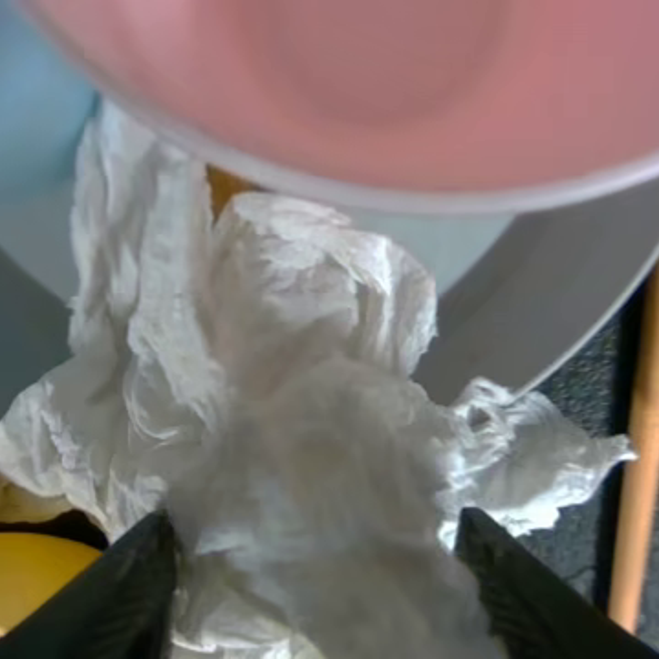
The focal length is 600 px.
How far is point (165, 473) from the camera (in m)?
0.093
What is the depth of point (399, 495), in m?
0.084
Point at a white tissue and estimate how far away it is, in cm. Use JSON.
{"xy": [235, 410], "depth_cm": 9.2}
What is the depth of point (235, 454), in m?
0.087
